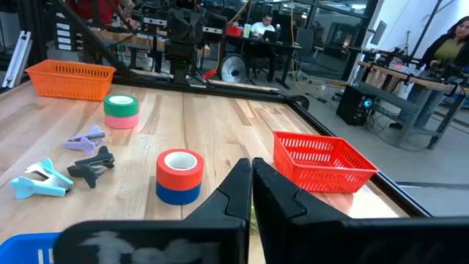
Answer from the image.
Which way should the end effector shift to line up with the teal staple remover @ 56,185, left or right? Left
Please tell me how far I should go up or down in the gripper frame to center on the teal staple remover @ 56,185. 107 mm down
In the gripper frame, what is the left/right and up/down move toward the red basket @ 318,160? 160 mm right, 167 mm down
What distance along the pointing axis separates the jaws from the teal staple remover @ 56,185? 149 mm
